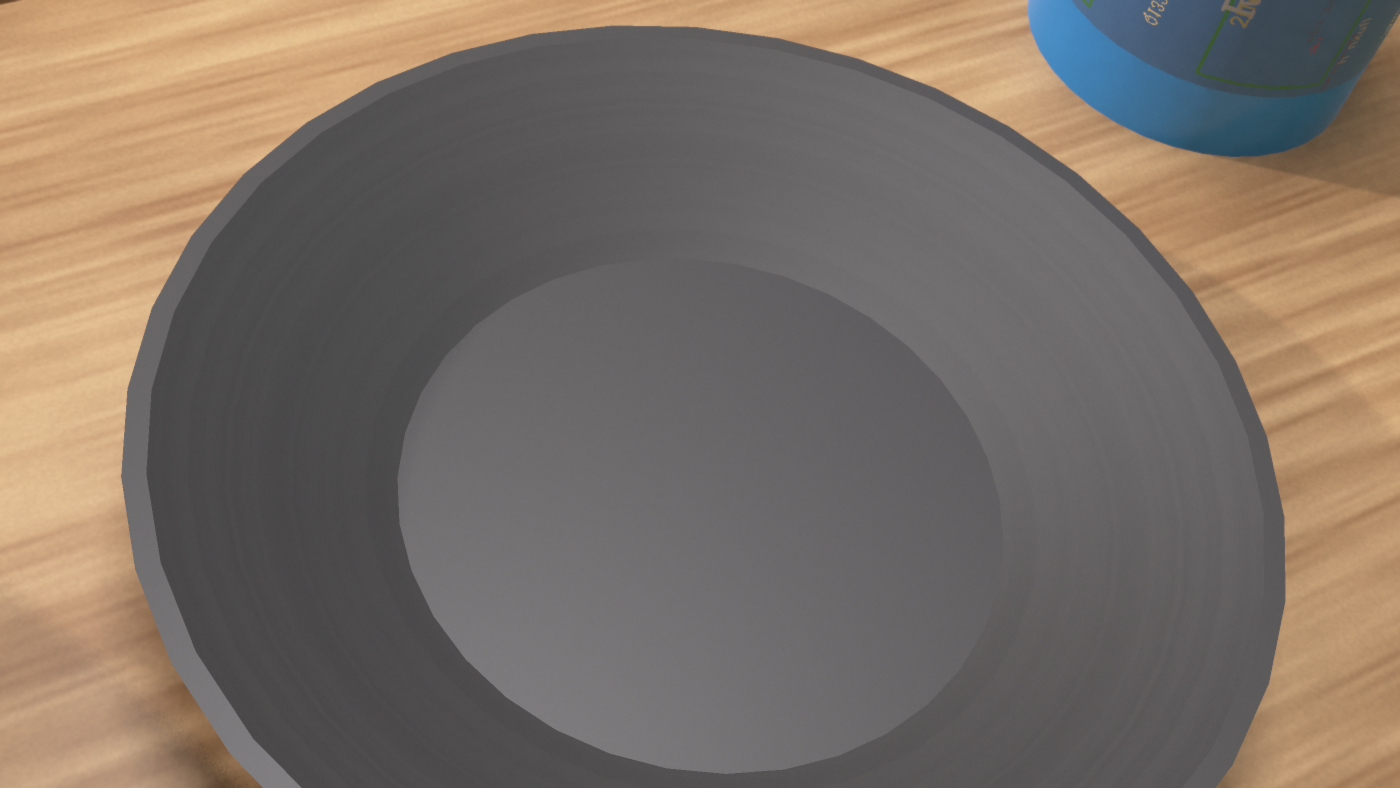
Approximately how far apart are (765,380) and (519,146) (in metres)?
0.054

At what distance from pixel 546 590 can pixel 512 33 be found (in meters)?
0.117

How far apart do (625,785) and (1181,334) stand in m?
0.108

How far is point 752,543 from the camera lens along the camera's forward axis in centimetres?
23.8

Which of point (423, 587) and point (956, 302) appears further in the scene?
point (956, 302)

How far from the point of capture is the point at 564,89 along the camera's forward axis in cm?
26.7

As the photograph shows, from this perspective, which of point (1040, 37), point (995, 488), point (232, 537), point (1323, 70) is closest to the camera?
point (232, 537)

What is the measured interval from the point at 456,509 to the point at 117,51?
11.0 cm

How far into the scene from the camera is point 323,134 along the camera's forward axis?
9.77 inches

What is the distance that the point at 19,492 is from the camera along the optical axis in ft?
0.755

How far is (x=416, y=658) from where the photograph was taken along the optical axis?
21.6 centimetres

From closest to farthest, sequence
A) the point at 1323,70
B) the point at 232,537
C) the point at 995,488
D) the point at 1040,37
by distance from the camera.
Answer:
the point at 232,537 → the point at 995,488 → the point at 1323,70 → the point at 1040,37

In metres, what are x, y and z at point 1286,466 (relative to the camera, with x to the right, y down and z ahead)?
(0.093, 0.012, 0.266)

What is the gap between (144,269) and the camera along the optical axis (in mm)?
256

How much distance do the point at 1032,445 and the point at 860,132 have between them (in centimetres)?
5.9

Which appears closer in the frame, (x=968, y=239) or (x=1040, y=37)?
(x=968, y=239)

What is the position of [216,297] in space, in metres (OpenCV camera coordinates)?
(-0.066, -0.013, 0.230)

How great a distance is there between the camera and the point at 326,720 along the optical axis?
199 mm

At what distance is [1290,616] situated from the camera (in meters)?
0.249

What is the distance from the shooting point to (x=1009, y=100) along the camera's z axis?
0.309 metres

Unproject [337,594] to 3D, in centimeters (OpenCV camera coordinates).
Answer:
(-4.7, 2.6, 21.7)

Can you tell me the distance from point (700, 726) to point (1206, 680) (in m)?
0.066

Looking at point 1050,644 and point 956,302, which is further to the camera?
point 956,302
